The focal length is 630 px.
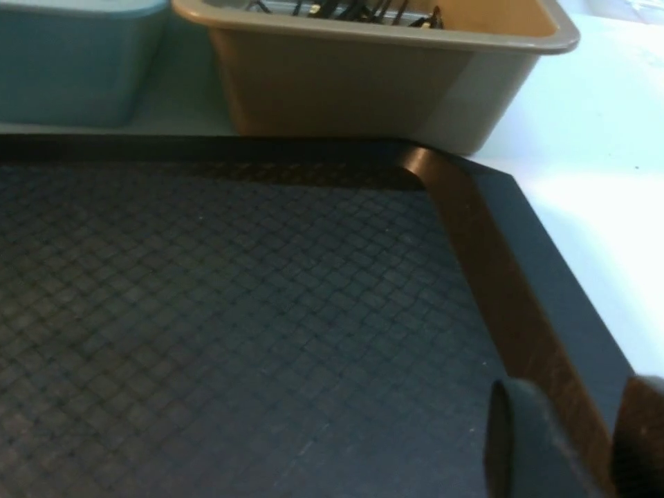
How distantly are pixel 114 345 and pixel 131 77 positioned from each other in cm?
17.5

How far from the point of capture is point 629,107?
0.47 meters

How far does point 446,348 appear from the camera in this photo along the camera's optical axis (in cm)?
27.4

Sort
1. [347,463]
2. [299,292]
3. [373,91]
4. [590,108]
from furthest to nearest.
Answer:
[590,108] > [373,91] > [299,292] > [347,463]

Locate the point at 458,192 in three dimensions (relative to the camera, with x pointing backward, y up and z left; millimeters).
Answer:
(-340, 31, -69)

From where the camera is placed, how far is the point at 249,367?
26.0 cm

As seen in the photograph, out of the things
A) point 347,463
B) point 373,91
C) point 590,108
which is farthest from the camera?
point 590,108

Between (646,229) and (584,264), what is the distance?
0.06m

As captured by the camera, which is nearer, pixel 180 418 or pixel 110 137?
pixel 180 418

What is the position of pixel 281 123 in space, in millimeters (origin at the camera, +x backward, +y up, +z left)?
(-380, 76, 30)

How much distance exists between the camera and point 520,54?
345 millimetres

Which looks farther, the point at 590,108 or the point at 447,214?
the point at 590,108

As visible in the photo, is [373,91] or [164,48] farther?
[164,48]

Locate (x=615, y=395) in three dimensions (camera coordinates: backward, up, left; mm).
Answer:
(-225, -53, -103)

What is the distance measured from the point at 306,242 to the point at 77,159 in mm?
144

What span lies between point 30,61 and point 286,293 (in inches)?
7.65

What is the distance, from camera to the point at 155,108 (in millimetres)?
415

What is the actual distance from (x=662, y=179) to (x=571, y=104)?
0.10 metres

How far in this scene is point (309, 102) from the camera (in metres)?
0.37

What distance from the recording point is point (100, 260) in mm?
303

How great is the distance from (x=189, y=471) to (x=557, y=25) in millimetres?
300

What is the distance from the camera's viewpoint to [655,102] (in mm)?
487

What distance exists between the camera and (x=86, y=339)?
26.6cm
